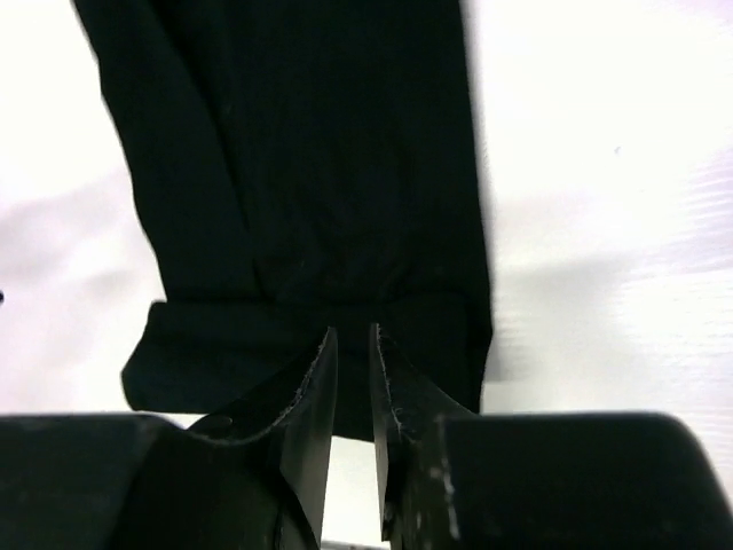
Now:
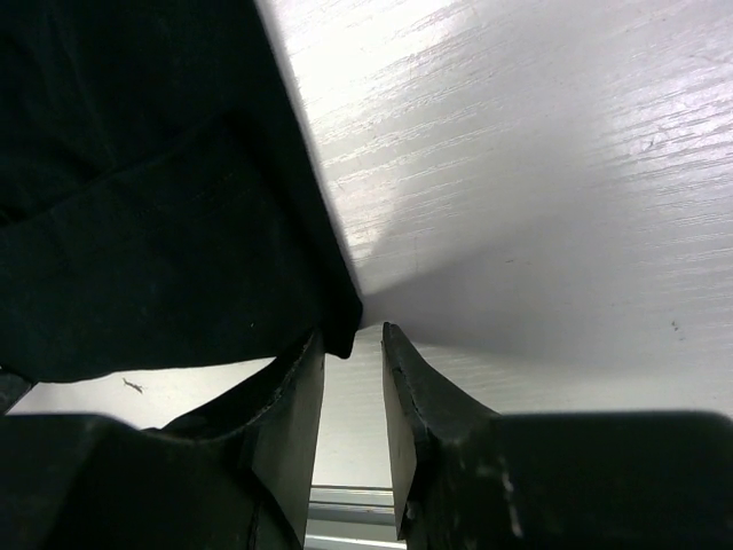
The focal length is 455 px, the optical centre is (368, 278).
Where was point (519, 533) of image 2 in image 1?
on the gripper
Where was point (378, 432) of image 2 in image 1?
hidden
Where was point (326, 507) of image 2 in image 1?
out of view
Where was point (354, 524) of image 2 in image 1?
out of view
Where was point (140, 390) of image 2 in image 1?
hidden
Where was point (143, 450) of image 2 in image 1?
on the gripper
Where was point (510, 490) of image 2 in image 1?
on the gripper
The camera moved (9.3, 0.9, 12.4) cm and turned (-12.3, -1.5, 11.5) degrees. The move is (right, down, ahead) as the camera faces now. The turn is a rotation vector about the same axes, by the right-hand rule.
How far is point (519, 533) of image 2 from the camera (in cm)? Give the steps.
Match in image 1: it moves with the camera, so can't triangulate
Estimated depth ≈ 2.9 cm
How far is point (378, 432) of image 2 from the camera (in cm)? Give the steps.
Match in image 1: hidden, so can't triangulate
Estimated depth ≈ 18.2 cm
